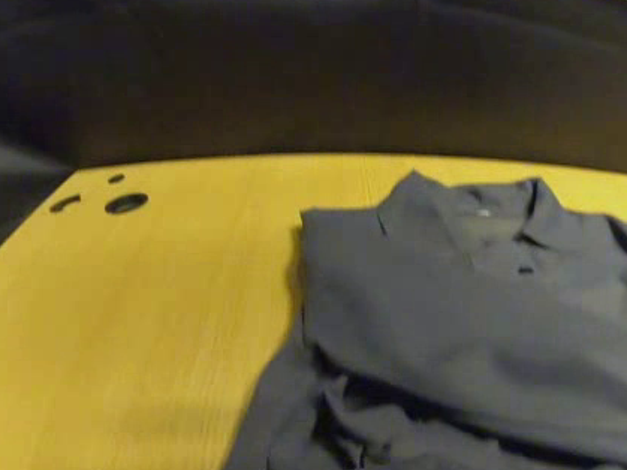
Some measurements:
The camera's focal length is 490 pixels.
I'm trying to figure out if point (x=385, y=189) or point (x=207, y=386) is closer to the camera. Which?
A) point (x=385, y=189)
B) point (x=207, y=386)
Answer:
B) point (x=207, y=386)
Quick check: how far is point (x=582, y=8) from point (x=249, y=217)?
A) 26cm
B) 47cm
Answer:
B) 47cm
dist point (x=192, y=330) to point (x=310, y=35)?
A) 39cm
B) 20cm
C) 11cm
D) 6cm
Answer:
A) 39cm
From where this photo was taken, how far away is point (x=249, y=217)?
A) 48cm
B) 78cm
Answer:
A) 48cm
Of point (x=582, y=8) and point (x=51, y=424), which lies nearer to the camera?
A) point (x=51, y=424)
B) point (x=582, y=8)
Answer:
A) point (x=51, y=424)
